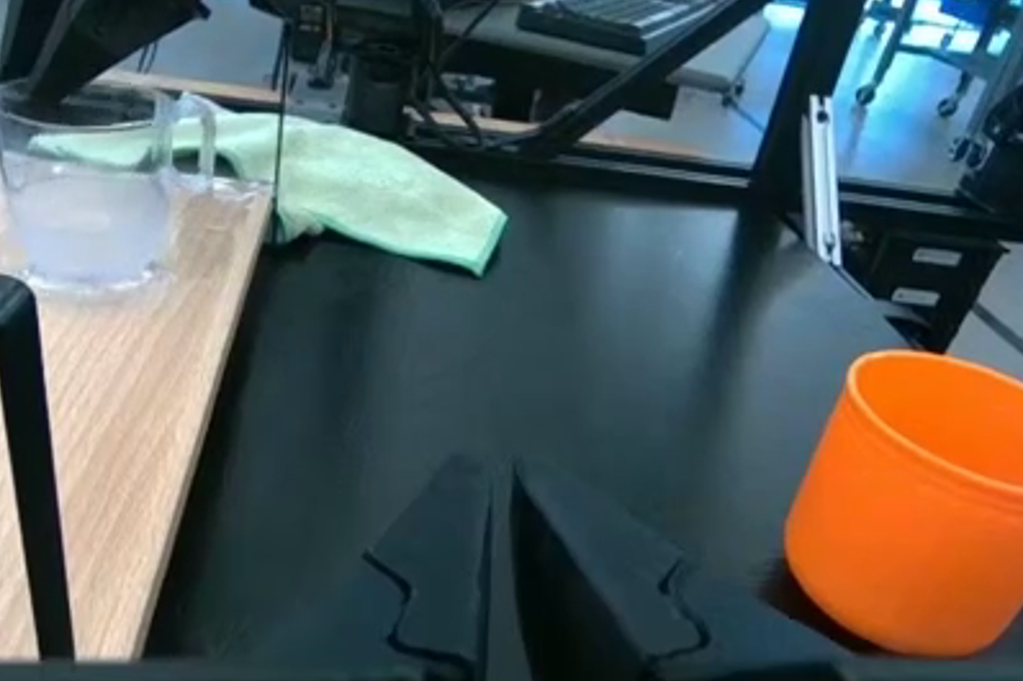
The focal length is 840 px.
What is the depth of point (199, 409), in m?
0.333
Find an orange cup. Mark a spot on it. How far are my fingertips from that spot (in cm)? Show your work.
Where the fingertips would meet: at (502, 496), depth ≈ 11.0 cm
Orange cup: at (960, 481), depth ≈ 26.3 cm
Forward = object depth - fingertip depth = 26.3 - 11.0 = 15.3 cm
Right of the fingertips ≈ 16.0 cm
Down from the fingertips ≈ 2.3 cm
Distance = √(forward² + right² + down²) = √(15.3² + 16.0² + 2.3²) = 22.3 cm
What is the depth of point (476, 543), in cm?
7.8
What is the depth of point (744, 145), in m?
0.875
